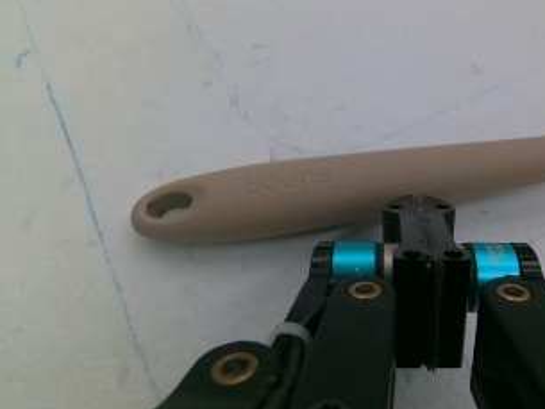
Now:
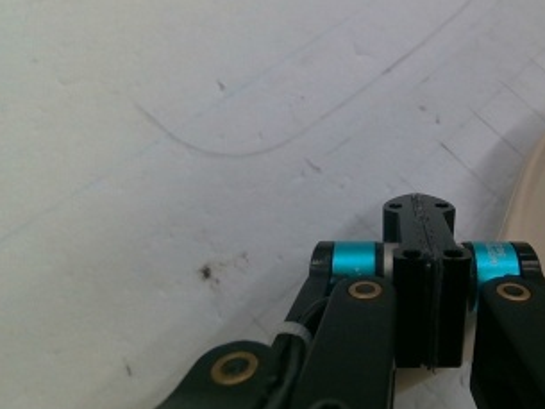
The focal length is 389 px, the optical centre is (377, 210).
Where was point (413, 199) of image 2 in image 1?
on the gripper
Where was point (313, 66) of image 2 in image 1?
out of view
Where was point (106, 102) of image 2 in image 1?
[529, 32]
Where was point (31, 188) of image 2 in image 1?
[498, 68]
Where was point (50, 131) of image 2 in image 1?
[502, 41]
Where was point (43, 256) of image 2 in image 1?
[512, 103]
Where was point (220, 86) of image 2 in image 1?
out of view
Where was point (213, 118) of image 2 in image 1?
out of view
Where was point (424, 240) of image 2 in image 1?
on the gripper
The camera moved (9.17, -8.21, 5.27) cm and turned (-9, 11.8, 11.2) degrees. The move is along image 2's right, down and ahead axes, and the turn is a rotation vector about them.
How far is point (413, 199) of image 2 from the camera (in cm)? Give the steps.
In image 1: it moves with the camera, so can't triangulate
Estimated depth ≈ 9.5 cm
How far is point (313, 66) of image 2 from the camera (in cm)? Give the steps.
In image 1: out of view, so can't triangulate
Estimated depth ≈ 12.9 cm
